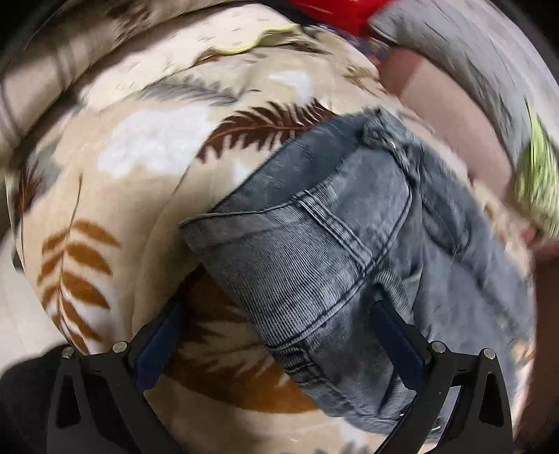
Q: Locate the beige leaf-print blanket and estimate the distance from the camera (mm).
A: (147, 147), 145mm
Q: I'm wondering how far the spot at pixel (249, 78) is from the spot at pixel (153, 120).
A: Best guess: 155mm.
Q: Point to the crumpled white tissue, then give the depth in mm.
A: I can't find the crumpled white tissue in this picture.
